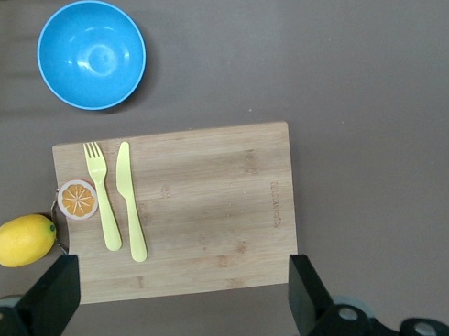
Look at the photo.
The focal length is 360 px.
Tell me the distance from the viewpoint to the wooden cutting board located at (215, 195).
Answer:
501 mm.
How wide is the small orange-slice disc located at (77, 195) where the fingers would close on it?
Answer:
56 mm.
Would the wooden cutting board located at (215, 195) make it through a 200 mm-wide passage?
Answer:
No.
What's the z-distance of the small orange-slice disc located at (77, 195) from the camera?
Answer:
494 mm.
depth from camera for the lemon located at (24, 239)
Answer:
461 mm.
